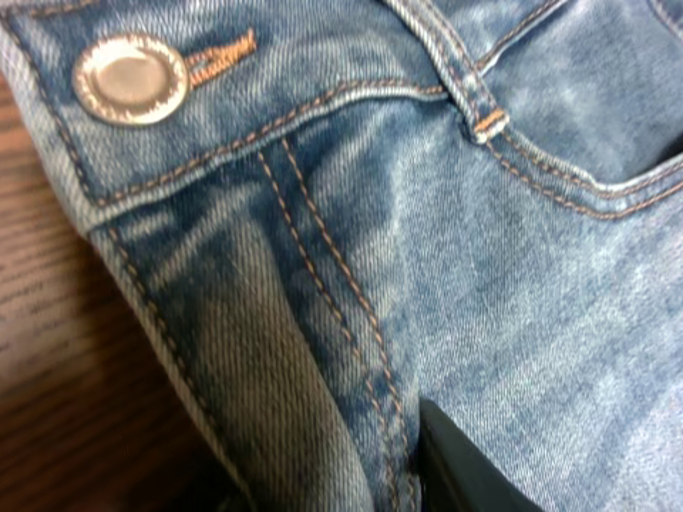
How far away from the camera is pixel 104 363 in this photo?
0.112 metres

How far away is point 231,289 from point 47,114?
47mm

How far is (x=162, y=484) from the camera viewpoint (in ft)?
0.369

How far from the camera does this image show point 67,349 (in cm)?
10.9

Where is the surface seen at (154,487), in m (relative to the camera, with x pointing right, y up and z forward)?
(-0.045, -0.056, 0.111)

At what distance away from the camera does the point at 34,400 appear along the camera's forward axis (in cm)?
10.3

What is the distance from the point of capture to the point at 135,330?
0.386ft

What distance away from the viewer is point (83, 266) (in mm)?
114

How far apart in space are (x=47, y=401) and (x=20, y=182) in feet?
0.172

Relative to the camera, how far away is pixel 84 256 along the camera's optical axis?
0.115m

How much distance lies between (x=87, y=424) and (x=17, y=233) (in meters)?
0.048

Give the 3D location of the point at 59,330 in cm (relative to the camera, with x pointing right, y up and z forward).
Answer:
(-6.6, -1.8, 10.9)

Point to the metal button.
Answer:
[133, 80]

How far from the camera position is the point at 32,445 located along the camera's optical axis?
0.331 feet
